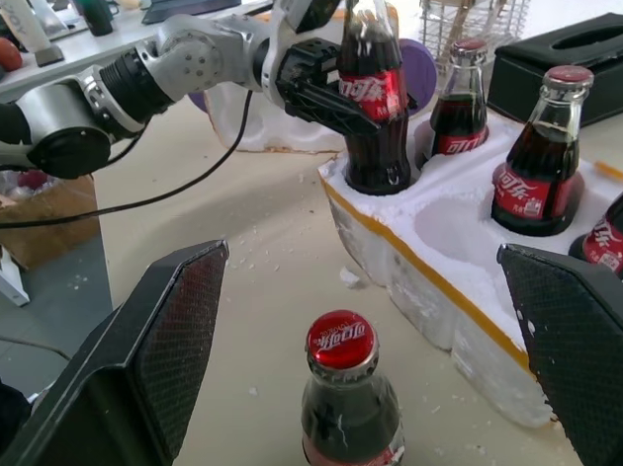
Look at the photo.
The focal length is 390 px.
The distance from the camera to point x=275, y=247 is 16.6 inches.
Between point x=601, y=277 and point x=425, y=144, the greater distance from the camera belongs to point x=425, y=144.
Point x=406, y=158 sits 12.7 inches from the camera.
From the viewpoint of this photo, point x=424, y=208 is 12.1 inches away.
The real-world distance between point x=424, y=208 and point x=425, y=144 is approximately 3.2 inches.
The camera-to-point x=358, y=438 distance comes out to 6.8 inches.
